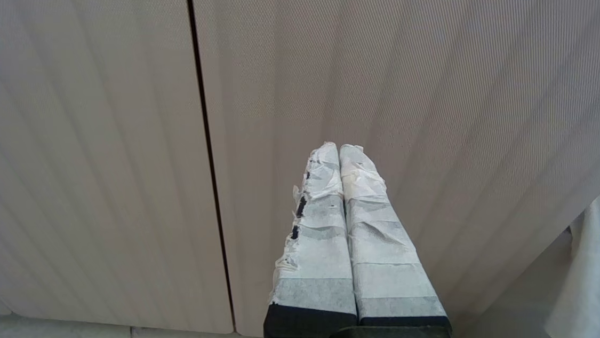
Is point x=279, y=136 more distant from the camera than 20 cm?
Yes.
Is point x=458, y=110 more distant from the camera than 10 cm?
Yes.
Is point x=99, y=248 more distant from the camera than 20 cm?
Yes.
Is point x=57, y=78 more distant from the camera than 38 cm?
No.
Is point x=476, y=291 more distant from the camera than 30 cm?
Yes.
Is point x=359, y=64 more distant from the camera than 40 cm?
No.
